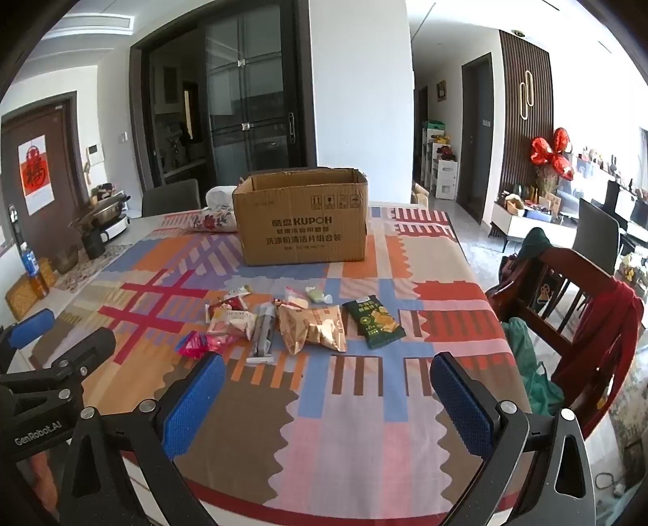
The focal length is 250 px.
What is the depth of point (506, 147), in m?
1.709
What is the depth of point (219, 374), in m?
0.100
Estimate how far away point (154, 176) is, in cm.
169.1
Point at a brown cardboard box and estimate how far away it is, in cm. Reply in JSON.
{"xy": [300, 216], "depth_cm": 41.0}
